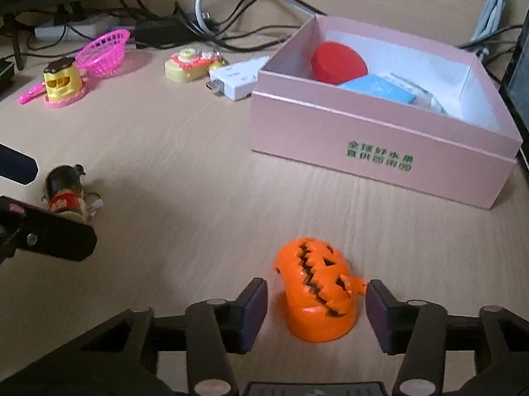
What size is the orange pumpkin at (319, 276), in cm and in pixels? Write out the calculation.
True size ≈ 5.4 cm
Endpoints: (311, 237), (333, 340)
Size in pixels = √((333 − 311)² + (340 − 237)²) = 105 px
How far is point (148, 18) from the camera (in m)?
0.426
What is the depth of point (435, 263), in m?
0.214
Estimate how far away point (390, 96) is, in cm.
27.9
